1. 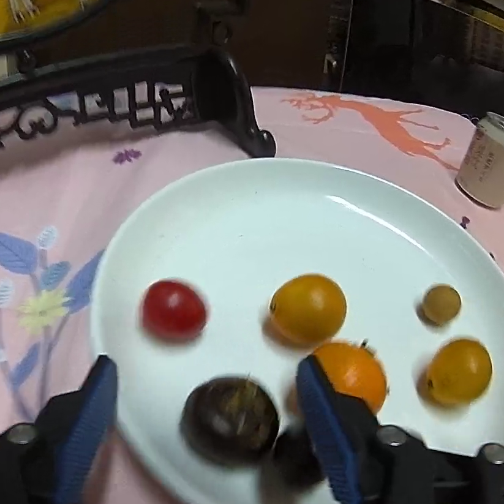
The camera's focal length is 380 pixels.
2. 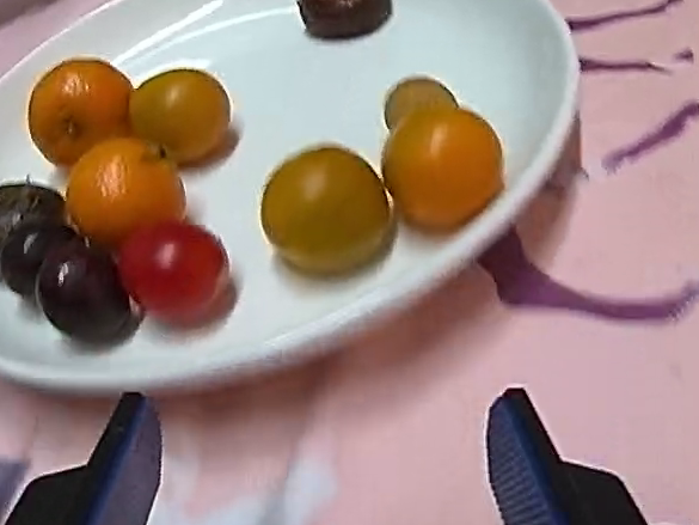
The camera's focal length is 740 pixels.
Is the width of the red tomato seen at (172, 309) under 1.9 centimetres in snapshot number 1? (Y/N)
N.
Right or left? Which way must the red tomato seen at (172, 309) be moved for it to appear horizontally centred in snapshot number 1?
Right.
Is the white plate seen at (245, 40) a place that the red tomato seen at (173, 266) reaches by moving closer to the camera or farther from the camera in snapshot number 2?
Farther.
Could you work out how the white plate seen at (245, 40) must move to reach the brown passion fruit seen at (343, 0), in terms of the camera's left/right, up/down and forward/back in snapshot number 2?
4.6 centimetres to the right; 1.0 centimetres up; 2.9 centimetres back.
